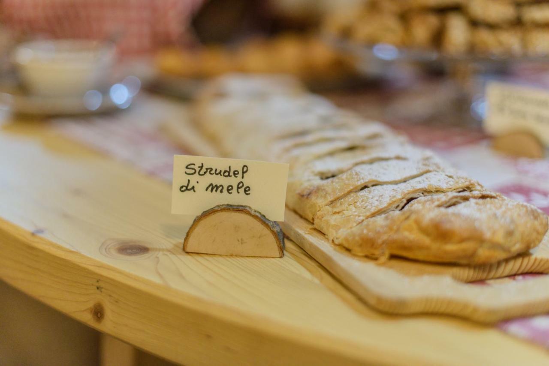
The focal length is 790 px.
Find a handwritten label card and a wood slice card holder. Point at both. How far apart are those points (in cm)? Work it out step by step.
Handwritten label card: pixel (227, 185), depth ≈ 58.3 cm
Wood slice card holder: pixel (234, 232), depth ≈ 58.0 cm
Gap in the image plane ≈ 3.5 cm
Depth gap = 58.3 - 58.0 = 0.3 cm
Total distance = √(gap in the image plane² + depth gap²) = √(3.5² + 0.3²) = 3.5 cm
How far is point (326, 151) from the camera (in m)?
0.68
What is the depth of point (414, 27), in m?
0.82
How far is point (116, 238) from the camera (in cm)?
60.5
